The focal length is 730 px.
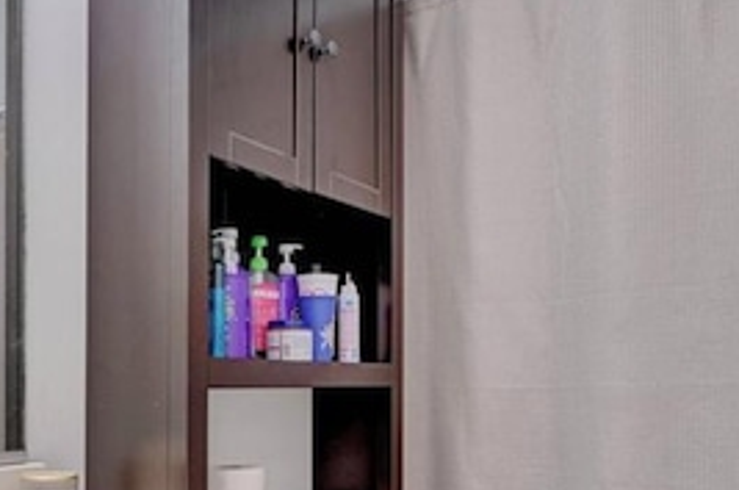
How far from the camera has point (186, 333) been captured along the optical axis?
104 centimetres

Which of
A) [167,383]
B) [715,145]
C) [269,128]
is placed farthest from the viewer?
[715,145]

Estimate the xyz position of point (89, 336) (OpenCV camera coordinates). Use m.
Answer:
(-0.46, 0.15, 1.14)

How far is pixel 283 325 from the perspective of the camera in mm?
1361

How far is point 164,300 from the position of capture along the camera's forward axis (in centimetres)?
106

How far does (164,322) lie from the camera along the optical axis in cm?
106

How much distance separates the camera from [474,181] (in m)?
1.68

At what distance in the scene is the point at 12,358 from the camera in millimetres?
1072

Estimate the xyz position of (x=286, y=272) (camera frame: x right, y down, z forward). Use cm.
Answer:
(-17, 6, 142)

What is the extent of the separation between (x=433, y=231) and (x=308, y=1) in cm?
56

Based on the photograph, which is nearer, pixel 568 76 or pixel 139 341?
pixel 139 341

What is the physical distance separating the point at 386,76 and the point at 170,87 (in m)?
0.66

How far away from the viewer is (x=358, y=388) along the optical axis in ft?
5.14

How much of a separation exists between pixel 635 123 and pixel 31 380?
1226 mm

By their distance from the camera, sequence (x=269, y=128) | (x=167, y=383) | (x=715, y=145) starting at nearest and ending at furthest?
(x=167, y=383) < (x=269, y=128) < (x=715, y=145)

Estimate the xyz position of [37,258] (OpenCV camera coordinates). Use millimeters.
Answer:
(-533, 23, 1126)

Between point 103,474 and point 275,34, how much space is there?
0.78 meters

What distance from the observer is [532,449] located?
60.2 inches

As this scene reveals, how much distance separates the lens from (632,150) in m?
1.56

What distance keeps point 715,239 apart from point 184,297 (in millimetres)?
1005

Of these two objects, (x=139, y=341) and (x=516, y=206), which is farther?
(x=516, y=206)

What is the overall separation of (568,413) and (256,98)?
0.88 m
